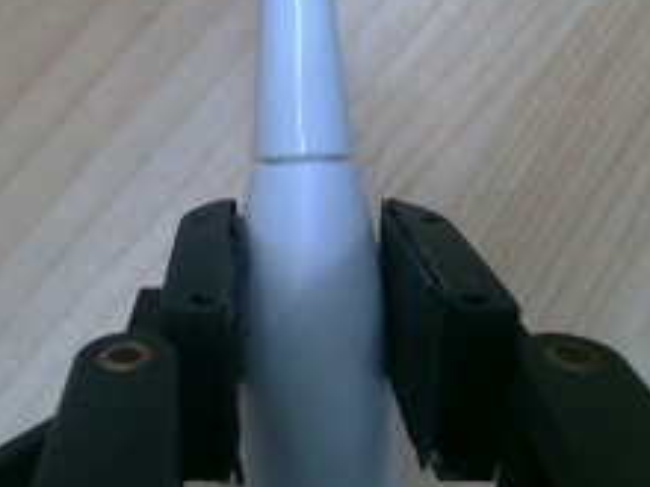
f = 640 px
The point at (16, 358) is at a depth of 0.13 metres.
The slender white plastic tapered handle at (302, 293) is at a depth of 0.09 metres.
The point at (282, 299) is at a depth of 0.09 metres.
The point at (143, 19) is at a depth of 0.13 metres.
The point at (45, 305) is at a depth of 0.13 metres.
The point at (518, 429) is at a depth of 0.08 metres.
